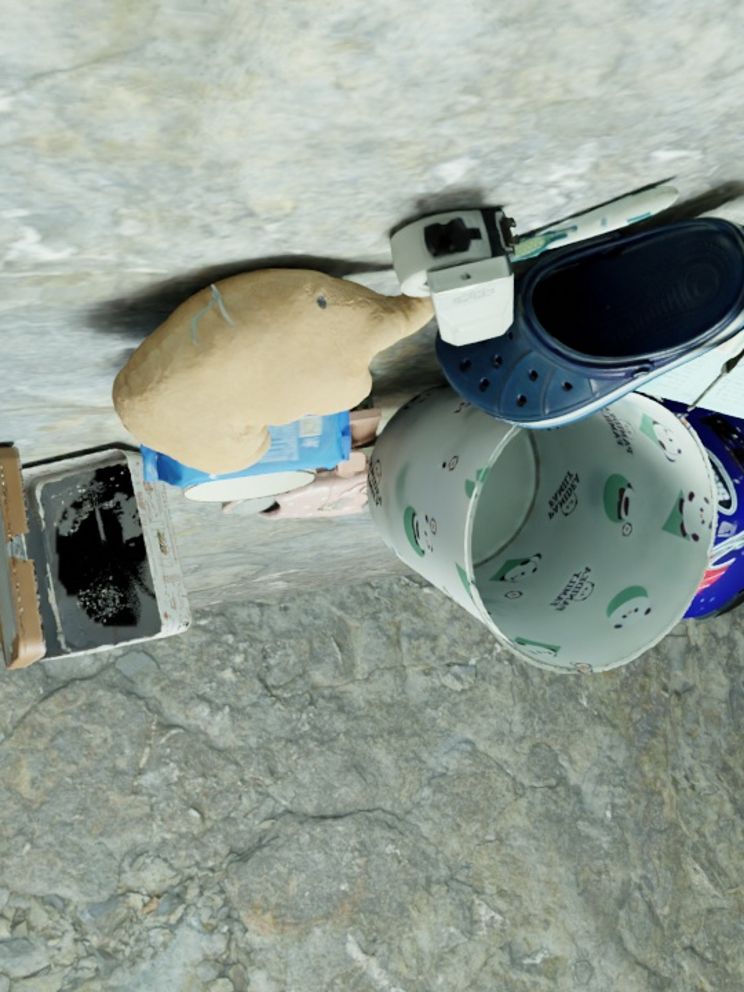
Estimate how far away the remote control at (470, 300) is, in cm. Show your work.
Opposite edges: (429, 296), (513, 278)
Real span across the line of sight ≈ 5.2 cm
Apparent span = √((513 - 429)² + (296 - 278)²) = 86 px
Focal length ≈ 1260 px
Distance = focal length · real span / apparent span = 1260 · 5.2 / 86 = 76.2 cm
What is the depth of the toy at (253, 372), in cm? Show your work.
Opposite edges: (139, 443), (405, 295)
Real span across the line of sight ≈ 19.1 cm
Apparent span = √((405 - 139)² + (443 - 295)²) = 304 px
Distance = focal length · real span / apparent span = 1260 · 19.1 / 304 = 79.2 cm
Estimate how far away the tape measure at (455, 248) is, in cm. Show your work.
Opposite edges: (392, 264), (511, 226)
Real span across the line of sight ≈ 7.4 cm
Apparent span = √((511 - 392)² + (264 - 226)²) = 125 px
Distance = focal length · real span / apparent span = 1260 · 7.4 / 125 = 74.6 cm
